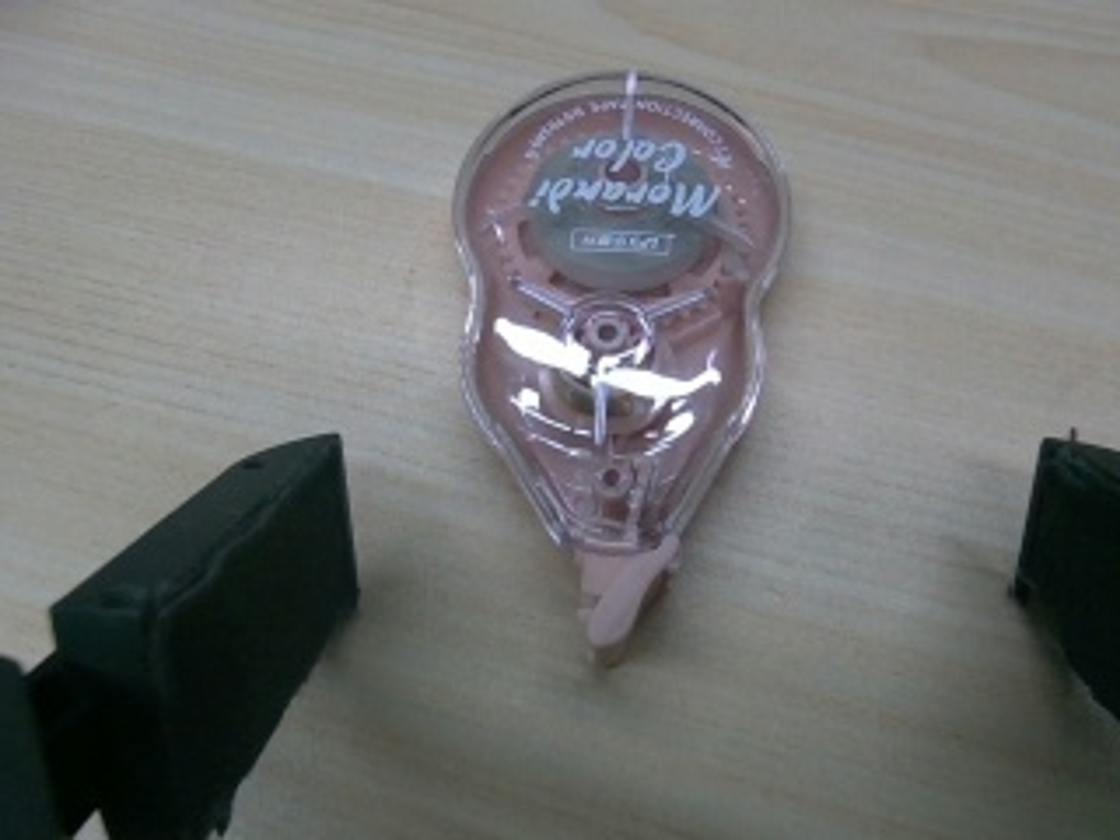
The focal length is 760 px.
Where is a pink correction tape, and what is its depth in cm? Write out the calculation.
Position in the image: (621, 197)
Edges: (463, 367), (761, 367)
Apparent size = 761 − 463 = 298 px
True size ≈ 4.2 cm
Distance = focal length × true size / apparent size = 760 × 4.2 / 298 = 10.7 cm
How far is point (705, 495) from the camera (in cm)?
10.8
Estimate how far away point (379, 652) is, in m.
0.098
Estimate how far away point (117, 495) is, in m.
0.107
